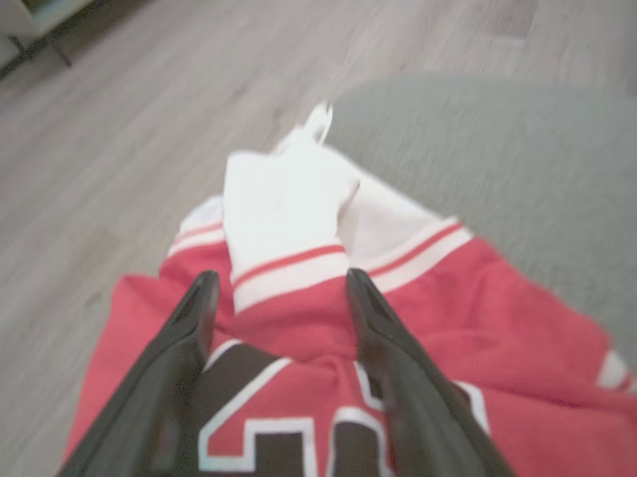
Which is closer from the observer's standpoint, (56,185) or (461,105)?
(461,105)

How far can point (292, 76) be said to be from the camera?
1.03 meters

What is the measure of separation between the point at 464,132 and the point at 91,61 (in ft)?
5.85

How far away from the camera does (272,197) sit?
15.6 cm

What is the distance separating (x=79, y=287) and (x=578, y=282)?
821mm

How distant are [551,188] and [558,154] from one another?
1.20 inches

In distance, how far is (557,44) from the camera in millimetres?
945

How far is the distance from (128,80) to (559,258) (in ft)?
4.90

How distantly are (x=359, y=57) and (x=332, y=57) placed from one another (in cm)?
8.7

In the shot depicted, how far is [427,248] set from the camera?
0.492 ft

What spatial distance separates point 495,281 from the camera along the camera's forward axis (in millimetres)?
134

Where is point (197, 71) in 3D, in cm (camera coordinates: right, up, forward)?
(-43.8, 60.8, 115.4)

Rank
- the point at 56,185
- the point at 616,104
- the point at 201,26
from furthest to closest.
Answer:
the point at 201,26, the point at 56,185, the point at 616,104

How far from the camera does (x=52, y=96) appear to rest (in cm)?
124.0

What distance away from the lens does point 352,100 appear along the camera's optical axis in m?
0.27

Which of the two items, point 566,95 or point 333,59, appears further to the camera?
point 333,59

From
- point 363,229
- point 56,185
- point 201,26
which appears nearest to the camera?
point 363,229

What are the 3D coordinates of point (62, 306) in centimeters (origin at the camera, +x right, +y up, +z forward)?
(-55.5, -14.7, 63.5)

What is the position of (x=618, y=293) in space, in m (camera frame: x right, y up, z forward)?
(0.130, -0.024, 0.148)

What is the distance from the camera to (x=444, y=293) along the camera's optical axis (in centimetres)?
14.0

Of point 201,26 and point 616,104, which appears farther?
point 201,26

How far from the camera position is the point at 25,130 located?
1.10 meters

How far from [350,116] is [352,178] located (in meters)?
0.11
